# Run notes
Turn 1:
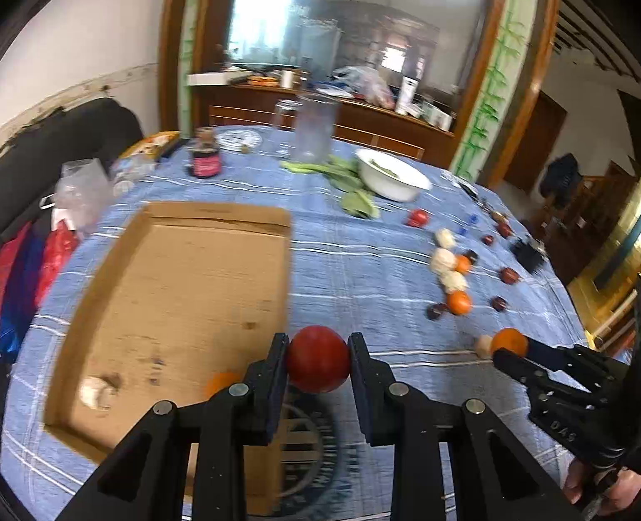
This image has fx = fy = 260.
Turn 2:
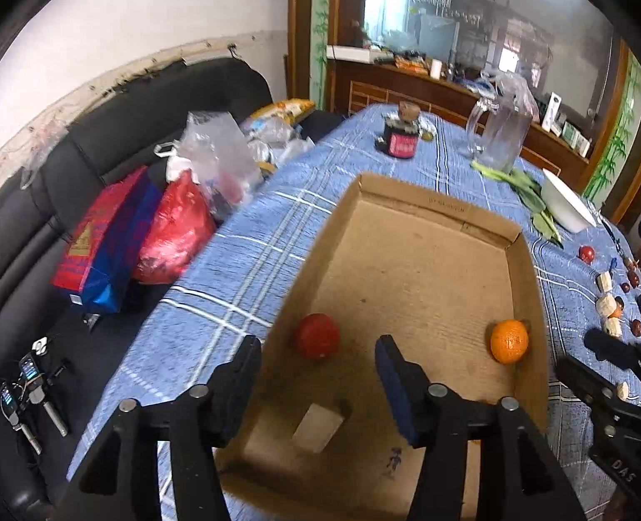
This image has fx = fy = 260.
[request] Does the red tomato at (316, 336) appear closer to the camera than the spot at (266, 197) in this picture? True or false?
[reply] true
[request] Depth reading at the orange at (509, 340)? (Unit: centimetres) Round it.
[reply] roughly 16 cm
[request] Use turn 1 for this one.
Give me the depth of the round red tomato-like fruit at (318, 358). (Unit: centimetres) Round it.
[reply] roughly 10 cm
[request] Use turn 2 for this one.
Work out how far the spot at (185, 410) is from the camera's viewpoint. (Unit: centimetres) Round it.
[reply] roughly 6 cm
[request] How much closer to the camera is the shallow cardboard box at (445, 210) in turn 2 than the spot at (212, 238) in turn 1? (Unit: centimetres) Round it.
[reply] 5 cm
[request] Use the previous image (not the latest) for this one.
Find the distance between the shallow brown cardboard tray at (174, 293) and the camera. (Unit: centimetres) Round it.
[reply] roughly 24 cm
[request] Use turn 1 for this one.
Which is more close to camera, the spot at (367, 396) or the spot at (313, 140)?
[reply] the spot at (367, 396)
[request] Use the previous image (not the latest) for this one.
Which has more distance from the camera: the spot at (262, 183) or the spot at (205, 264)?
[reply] the spot at (262, 183)
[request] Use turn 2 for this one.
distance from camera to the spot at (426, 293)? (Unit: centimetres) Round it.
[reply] roughly 21 cm
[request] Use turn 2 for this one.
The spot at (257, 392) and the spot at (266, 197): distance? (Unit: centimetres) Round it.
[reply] roughly 20 cm
